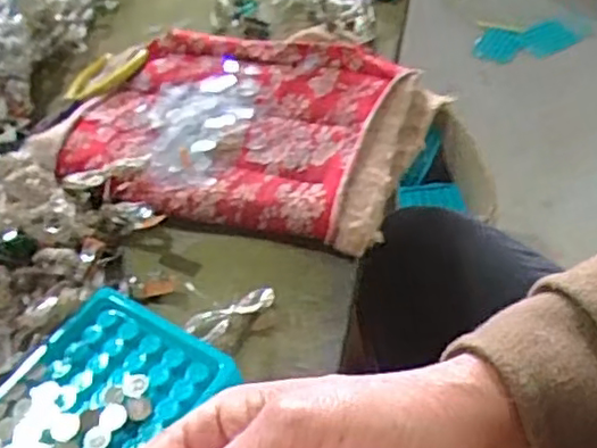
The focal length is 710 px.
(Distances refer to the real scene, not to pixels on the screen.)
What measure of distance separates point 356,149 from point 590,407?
0.234 metres

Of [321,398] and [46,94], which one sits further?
[46,94]

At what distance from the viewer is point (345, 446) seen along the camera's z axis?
0.208m

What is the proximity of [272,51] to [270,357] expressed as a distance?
0.237m

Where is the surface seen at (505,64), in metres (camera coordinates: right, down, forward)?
(0.457, -0.353, 1.567)

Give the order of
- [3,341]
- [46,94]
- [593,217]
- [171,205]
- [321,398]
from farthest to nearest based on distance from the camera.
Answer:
[593,217] > [46,94] > [171,205] > [3,341] > [321,398]

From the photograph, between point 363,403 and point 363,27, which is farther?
point 363,27

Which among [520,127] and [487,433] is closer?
[487,433]

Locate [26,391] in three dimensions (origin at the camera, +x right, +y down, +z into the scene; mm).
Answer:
(-132, 81, 347)

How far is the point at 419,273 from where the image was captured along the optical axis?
48.7 centimetres

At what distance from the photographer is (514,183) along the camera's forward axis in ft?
4.560

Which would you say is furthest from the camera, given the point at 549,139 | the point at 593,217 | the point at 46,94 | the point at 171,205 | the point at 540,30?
the point at 540,30

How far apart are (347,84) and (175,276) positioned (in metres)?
0.175

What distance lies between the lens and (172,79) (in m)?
0.505

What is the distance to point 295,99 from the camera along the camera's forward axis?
47.9 cm

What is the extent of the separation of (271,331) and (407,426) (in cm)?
17.3

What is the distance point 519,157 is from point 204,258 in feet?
3.710

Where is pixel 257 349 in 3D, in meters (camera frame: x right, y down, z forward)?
(-0.022, 0.066, 0.376)

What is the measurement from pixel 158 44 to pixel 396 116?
19.8cm

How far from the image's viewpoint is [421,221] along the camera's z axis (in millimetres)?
493

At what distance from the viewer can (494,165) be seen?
141.4cm

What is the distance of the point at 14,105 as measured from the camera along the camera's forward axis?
0.508 m

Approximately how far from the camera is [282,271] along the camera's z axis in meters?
0.408
